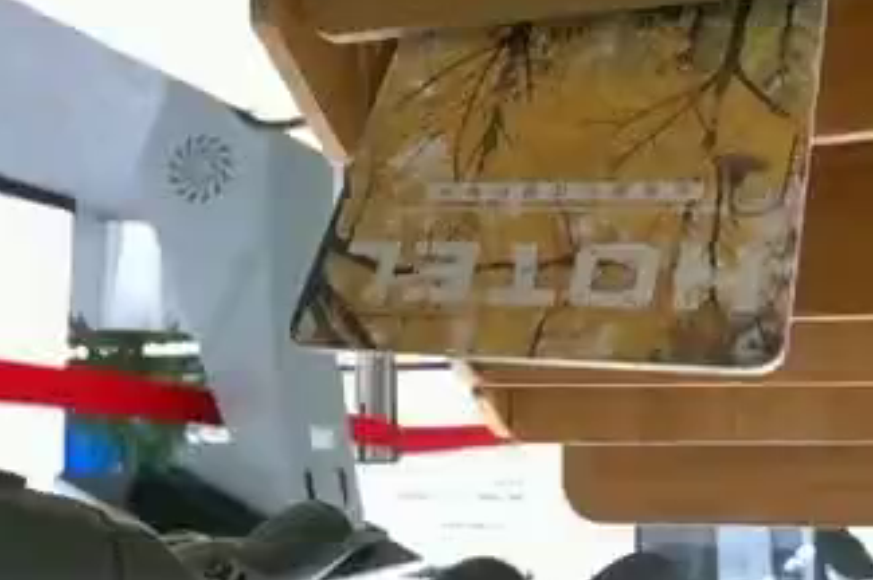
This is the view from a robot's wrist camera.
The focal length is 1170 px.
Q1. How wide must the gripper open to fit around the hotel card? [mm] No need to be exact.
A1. The hotel card: about 55 mm.

